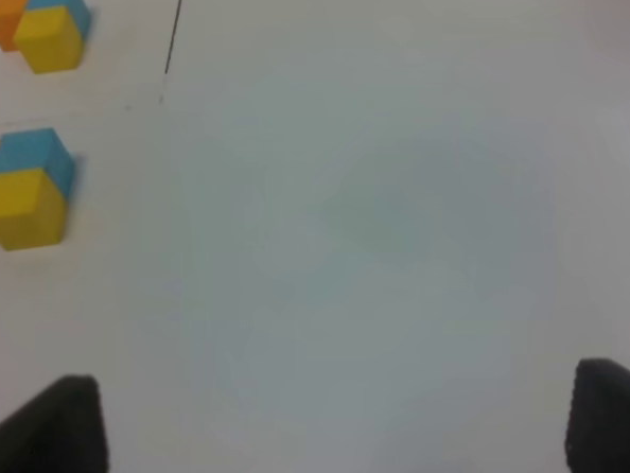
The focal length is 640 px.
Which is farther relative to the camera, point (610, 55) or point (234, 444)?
point (610, 55)

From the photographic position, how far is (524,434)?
0.34m

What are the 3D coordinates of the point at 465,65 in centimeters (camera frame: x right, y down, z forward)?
(11.8, -13.5, 51.1)

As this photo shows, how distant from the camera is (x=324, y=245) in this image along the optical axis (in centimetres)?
42.8

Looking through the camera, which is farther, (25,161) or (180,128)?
(180,128)

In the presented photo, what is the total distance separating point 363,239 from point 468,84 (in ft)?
0.53

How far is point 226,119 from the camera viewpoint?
1.693 feet

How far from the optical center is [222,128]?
51.0 centimetres

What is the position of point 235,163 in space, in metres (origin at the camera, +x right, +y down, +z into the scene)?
(-0.060, -0.055, 0.485)

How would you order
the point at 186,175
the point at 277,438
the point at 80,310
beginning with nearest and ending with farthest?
the point at 277,438
the point at 80,310
the point at 186,175

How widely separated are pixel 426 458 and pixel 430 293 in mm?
100

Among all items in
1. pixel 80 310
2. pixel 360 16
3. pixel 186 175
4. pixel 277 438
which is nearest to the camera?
pixel 277 438

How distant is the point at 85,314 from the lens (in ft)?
1.39

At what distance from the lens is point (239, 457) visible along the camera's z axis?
13.86 inches

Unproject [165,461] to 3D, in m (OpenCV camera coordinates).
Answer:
(-0.083, 0.125, 0.357)

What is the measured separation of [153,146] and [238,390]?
0.23m

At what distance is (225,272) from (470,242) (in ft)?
0.53

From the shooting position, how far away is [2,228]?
44.3 centimetres

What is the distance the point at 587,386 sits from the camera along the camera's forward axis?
112mm

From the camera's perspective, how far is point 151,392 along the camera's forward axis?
38.3 centimetres

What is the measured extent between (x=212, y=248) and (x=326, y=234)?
79mm

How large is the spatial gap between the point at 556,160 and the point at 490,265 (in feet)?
0.32

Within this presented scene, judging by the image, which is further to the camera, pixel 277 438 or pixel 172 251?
pixel 172 251
